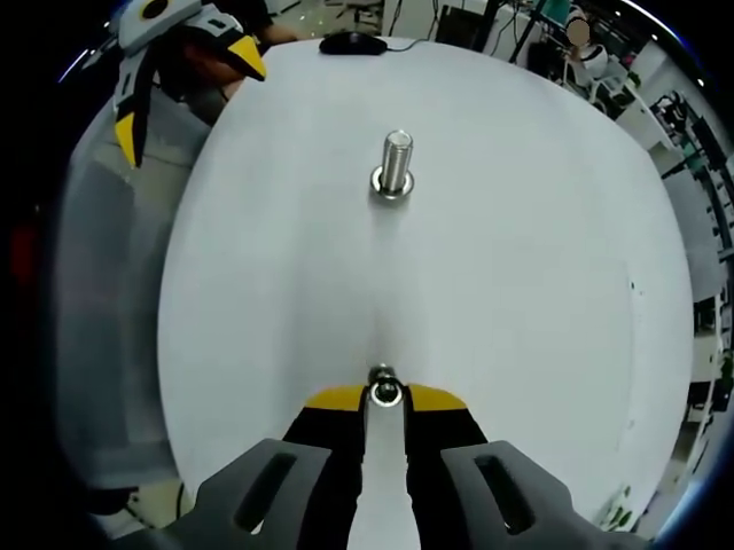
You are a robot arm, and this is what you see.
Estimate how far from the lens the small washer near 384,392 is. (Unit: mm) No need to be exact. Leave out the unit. 118
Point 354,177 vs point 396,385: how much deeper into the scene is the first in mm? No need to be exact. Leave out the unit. 85
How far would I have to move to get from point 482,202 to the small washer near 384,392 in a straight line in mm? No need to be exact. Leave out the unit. 185
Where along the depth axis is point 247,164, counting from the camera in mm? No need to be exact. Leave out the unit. 205
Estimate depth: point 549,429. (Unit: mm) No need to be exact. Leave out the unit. 160
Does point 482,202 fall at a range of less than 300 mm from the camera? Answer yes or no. Yes.
